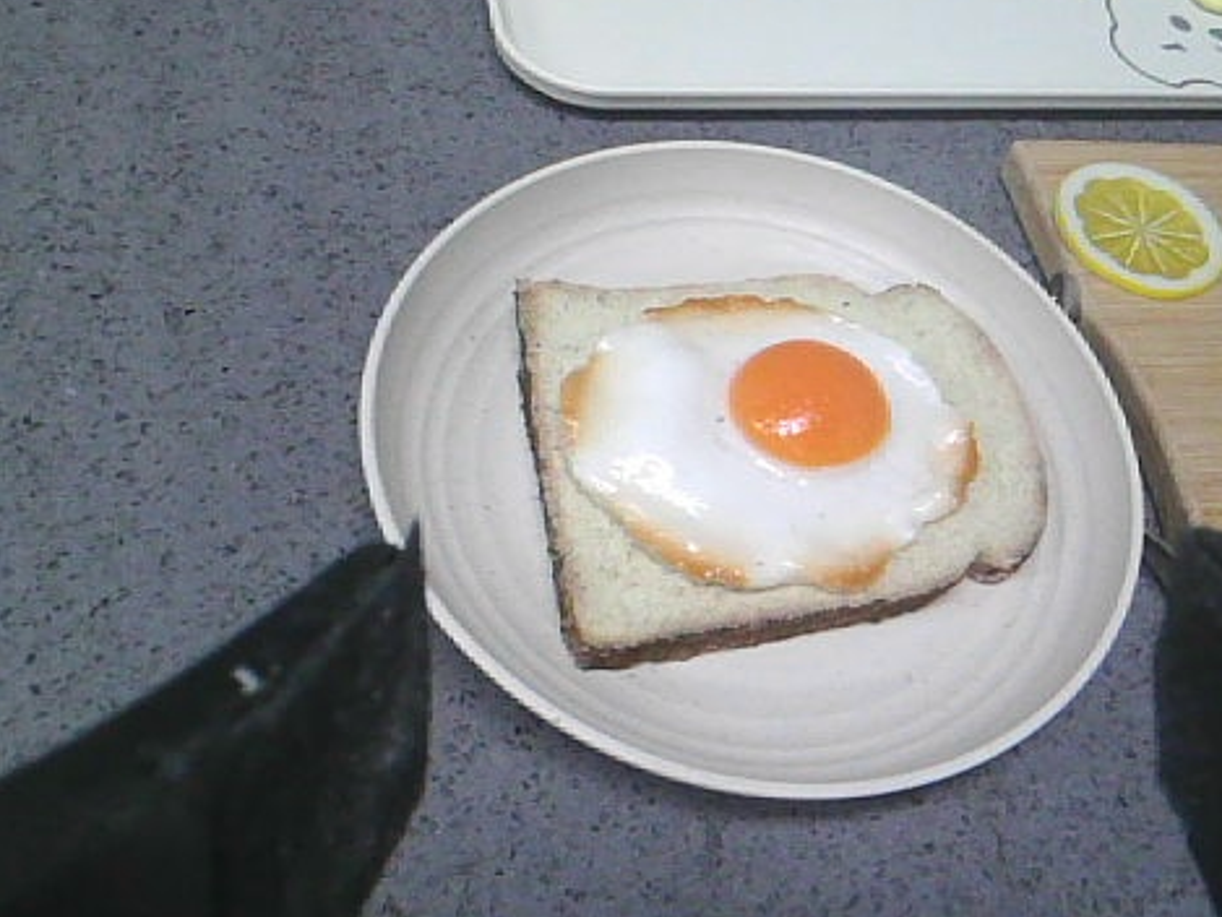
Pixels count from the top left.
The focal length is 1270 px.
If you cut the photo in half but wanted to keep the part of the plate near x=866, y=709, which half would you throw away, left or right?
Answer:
left
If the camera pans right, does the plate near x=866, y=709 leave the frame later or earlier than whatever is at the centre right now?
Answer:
later
